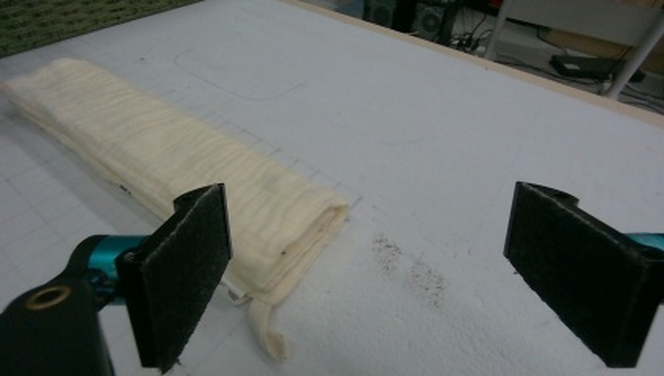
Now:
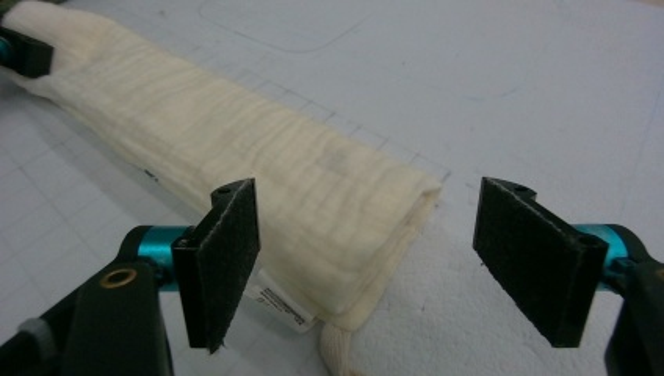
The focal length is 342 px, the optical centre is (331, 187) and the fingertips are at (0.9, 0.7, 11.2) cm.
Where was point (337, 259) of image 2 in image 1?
[261, 248]
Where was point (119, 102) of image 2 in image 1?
[107, 130]
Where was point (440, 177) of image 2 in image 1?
[354, 200]
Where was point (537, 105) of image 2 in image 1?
[435, 151]
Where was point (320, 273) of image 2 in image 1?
[248, 258]
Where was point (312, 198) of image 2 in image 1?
[249, 207]
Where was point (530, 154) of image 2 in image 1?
[423, 186]
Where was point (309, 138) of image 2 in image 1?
[253, 165]
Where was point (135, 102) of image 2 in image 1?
[120, 131]
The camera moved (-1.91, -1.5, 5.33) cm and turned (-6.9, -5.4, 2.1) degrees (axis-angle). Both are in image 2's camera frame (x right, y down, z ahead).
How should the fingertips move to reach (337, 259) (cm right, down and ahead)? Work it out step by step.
In image 1: (261, 248)
Lens distortion: small
Without the rotation = (261, 248) rotated by (6.9, 5.4, -2.1) degrees = (296, 207)
Disparity in y = 207 - 259 = -52 px
Pixels from centre = 207 - 187 = 20 px
Depth = (focal length × move down - pixels from centre × move ahead) / disparity = (342 × (-1.5) - 20 × 5.33) / (-52) = (-513 - 106.6) / (-52) = -619.6 / (-52) = 11.9 cm
Right of the camera = (x - centre x) × depth / focal length = (337 - 331) × 11.9 / 342 = 0.2 cm
Down from the camera = (y - centre y) × depth / focal length = (259 - 187) × 11.9 / 342 = 2.5 cm
Offset = (right, down, depth) - fingertips = (0.2, 2.5, 11.9) - (0.9, 0.7, 11.2) = (-0.7, 1.8, 0.7) cm
Between the fingers? no
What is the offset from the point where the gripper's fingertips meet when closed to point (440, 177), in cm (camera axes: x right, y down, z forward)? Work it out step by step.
In image 1: (354, 200)
Lens distortion: small
Without the rotation = (354, 200) rotated by (6.9, 5.4, -2.1) degrees = (387, 157)
Disparity in x = 387 - 440 = -53 px
Pixels from centre = 387 - 331 = 56 px
Depth = (focal length × move right - pixels from centre × move ahead) / disparity = (342 × (-1.91) - 56 × 5.33) / (-53) = (-653.22 - 298.48) / (-53) = -951.7 / (-53) = 18.0 cm
Right of the camera = (x - centre x) × depth / focal length = (440 - 331) × 18.0 / 342 = 5.7 cm
Down from the camera = (y - centre y) × depth / focal length = (177 - 187) × 18.0 / 342 = -0.5 cm
Offset = (right, down, depth) - fingertips = (5.7, -0.5, 18.0) - (0.9, 0.7, 11.2) = (4.8, -1.2, 6.8) cm
Between the fingers? no
